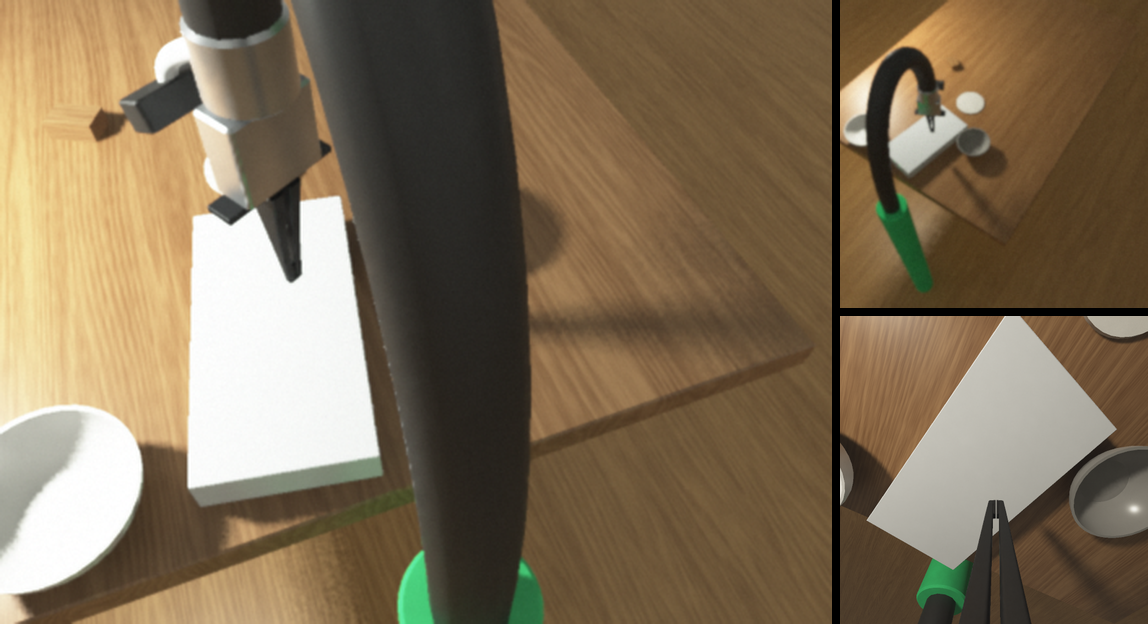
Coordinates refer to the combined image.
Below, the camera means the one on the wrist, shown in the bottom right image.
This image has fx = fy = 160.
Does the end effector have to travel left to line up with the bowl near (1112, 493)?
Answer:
No.
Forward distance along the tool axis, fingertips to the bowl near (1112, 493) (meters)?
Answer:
0.06 meters.
